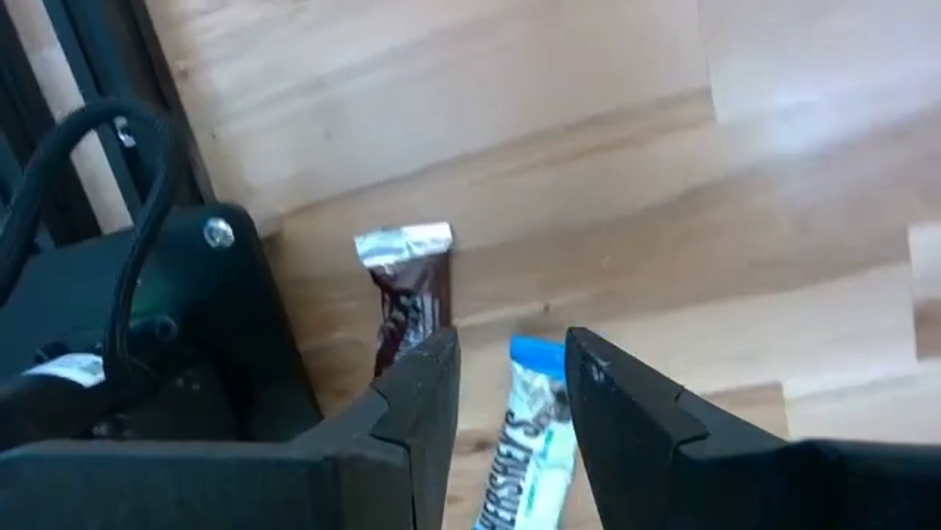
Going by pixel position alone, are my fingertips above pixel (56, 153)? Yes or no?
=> no
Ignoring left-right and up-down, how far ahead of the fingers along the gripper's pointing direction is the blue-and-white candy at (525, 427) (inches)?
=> 1.5 inches
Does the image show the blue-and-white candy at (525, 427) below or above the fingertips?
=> below
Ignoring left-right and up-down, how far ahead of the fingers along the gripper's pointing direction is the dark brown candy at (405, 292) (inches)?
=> 2.0 inches
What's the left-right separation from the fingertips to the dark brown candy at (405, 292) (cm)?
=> left: 3.3 centimeters
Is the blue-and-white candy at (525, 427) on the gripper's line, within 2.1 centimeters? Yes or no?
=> no
